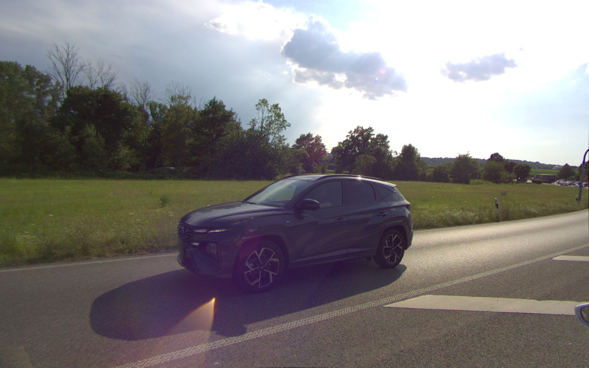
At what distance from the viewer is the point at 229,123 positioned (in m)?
52.7

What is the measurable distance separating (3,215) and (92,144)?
33302 millimetres

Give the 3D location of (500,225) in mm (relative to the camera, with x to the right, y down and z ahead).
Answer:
(7866, 1459, 11660)

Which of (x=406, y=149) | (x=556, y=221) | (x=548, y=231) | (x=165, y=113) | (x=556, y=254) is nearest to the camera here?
(x=556, y=254)

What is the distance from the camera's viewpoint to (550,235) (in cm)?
939

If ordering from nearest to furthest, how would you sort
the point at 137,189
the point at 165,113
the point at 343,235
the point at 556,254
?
1. the point at 343,235
2. the point at 556,254
3. the point at 137,189
4. the point at 165,113

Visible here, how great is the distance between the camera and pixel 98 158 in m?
43.2

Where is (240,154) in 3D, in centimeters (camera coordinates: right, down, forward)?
(-884, -483, 4760)

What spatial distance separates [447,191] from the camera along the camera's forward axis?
79.7ft

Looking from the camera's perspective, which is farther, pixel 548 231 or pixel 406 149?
pixel 406 149

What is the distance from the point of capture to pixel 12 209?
10.2 m

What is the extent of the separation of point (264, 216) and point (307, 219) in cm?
65

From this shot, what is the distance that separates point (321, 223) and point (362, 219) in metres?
0.91

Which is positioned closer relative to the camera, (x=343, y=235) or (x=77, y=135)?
(x=343, y=235)

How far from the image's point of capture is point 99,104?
4265 centimetres

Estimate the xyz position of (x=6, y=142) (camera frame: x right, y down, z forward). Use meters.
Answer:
(-42.10, -6.06, 43.83)

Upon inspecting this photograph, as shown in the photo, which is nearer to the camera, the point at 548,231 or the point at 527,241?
the point at 527,241

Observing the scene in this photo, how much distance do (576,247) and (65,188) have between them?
2368 cm

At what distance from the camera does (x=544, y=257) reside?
6.39 meters

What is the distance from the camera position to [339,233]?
486cm

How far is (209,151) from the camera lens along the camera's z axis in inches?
1976

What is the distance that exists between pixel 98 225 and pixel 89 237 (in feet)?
6.70

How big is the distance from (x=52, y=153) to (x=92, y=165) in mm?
4087
